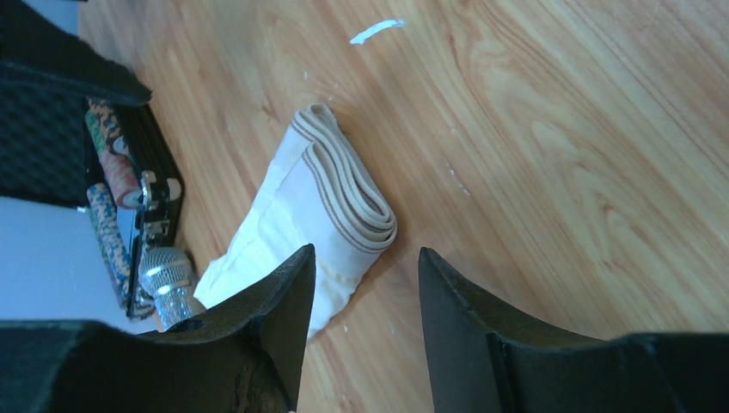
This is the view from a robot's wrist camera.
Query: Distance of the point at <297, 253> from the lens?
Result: 5 in.
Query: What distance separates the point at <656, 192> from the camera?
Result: 4 in.
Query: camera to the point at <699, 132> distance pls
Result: 4 in.
